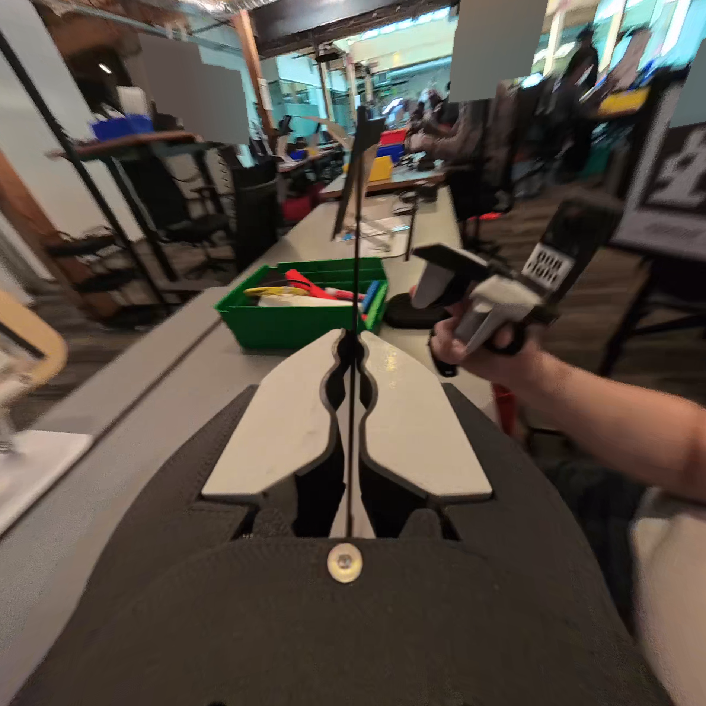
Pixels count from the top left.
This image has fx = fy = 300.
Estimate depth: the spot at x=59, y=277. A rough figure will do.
around 93 inches

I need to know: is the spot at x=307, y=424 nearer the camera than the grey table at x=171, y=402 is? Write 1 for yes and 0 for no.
1

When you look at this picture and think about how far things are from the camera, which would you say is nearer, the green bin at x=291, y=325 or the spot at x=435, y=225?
the green bin at x=291, y=325

